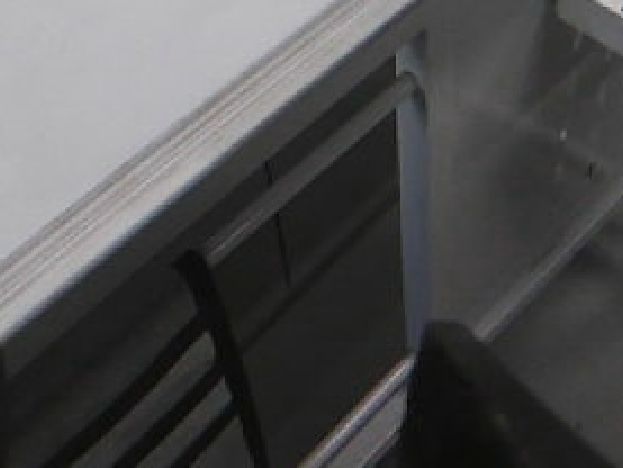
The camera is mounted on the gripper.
Estimate depth: pixel (x=489, y=124). 601 mm
Has pixel (x=185, y=401) got more than 900 mm of space between it and the camera? (yes/no) no
If I'm looking through this camera, how far away is pixel (x=250, y=221)? 470 mm
Work out how far pixel (x=338, y=158) is from the camera's viewpoint. 508 mm
How far away from the viewer does pixel (x=545, y=460) sit? 91 mm
Depth estimate for pixel (x=547, y=34), please. 596 mm
Camera distance of pixel (x=412, y=93)? 513 mm
